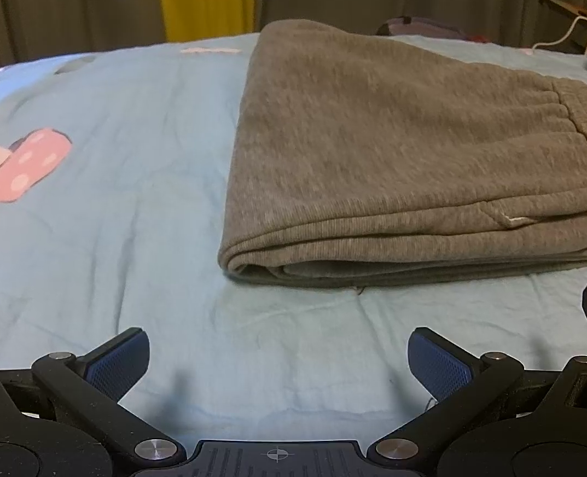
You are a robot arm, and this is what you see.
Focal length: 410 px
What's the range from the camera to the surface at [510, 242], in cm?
21.4 cm
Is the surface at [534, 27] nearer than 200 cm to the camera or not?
yes
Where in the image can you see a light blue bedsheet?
[83, 242]
